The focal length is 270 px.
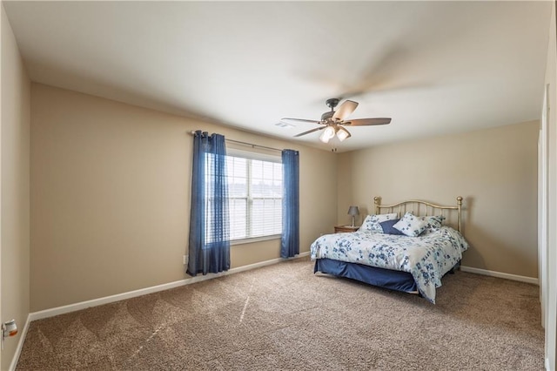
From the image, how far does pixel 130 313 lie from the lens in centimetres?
283

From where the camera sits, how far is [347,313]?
9.40 ft

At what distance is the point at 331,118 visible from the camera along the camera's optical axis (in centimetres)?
300

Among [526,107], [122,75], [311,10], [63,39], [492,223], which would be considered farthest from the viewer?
[492,223]

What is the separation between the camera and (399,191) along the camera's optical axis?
540 cm

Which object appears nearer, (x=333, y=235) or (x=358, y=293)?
(x=358, y=293)

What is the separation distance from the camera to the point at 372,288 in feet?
12.0

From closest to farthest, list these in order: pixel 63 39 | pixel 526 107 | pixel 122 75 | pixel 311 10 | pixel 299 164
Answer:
pixel 311 10, pixel 63 39, pixel 122 75, pixel 526 107, pixel 299 164

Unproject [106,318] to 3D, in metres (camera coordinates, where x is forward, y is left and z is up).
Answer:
(2.72, 1.76, -1.36)

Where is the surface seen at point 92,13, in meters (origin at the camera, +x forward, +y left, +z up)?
(1.73, 1.21, 1.12)

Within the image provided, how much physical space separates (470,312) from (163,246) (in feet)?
12.3

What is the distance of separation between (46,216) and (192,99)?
198 cm

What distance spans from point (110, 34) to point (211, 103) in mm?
1419

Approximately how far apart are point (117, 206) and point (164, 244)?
784mm

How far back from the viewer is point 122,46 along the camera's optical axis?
209 centimetres

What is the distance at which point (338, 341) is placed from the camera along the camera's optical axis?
7.59 ft

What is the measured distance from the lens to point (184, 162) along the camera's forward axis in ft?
12.6

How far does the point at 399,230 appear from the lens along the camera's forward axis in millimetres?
4523

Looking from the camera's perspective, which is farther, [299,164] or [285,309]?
[299,164]

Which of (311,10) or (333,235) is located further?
(333,235)

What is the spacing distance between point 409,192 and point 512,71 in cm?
308

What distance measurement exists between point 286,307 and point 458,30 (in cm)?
297

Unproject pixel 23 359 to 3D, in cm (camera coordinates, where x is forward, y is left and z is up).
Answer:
(205, 198, -134)
